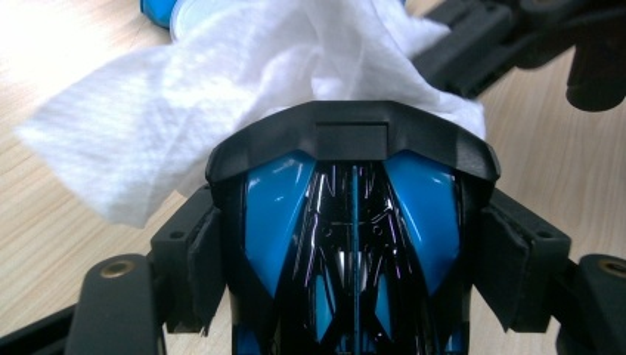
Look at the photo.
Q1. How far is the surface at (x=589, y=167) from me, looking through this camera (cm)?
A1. Approx. 22.4 cm.

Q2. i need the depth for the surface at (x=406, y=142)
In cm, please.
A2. Approx. 7.3 cm.

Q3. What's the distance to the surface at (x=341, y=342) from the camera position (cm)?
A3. Approx. 7.1 cm.

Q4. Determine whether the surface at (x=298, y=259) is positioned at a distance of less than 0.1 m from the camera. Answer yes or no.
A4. Yes.

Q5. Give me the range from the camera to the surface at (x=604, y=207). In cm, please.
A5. Approx. 20.7 cm.

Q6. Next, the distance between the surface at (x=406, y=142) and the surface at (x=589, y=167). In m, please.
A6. Approx. 0.230 m.

